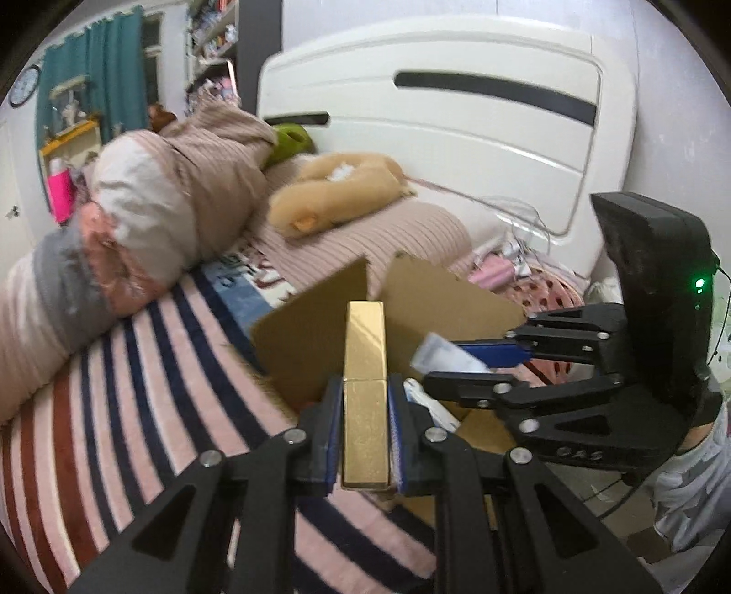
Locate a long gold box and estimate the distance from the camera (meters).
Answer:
[364,379], 0.110 meters

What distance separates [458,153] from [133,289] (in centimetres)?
79.6

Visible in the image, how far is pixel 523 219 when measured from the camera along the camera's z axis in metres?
0.536

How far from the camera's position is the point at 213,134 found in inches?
18.31

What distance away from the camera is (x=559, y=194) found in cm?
45.0

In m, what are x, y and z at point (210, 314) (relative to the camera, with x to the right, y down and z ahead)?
(-0.288, 0.009, 0.466)

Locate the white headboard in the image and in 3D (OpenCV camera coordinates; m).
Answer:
(457,128), at (0.223, -0.435, 0.545)

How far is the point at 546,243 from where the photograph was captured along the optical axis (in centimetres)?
51.3

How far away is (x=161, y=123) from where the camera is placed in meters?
1.486

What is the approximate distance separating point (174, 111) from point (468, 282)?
118.50 inches

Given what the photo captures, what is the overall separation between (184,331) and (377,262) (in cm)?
36.4

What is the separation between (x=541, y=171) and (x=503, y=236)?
0.585ft

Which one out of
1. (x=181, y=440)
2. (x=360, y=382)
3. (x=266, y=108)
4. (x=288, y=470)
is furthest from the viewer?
(x=266, y=108)

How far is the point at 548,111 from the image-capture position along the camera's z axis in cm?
37.6

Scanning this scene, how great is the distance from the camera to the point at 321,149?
901 millimetres

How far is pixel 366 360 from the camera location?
0.382 ft

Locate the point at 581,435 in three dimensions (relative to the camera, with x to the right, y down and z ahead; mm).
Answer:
(88, 51, 80)

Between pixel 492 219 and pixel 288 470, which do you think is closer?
pixel 288 470

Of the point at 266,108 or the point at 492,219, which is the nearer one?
the point at 492,219
